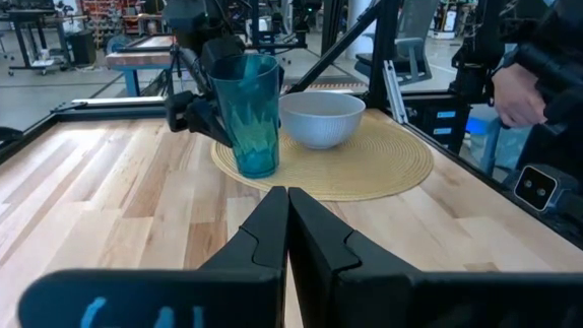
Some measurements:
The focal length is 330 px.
sensor-to-white bowl distance ... 63.5 cm.
the cup near 246,80 - width ... 7.4 cm.
sensor-to-cup near 246,80 distance ... 39.4 cm.
the cup near 246,80 len ... 17.4 cm.
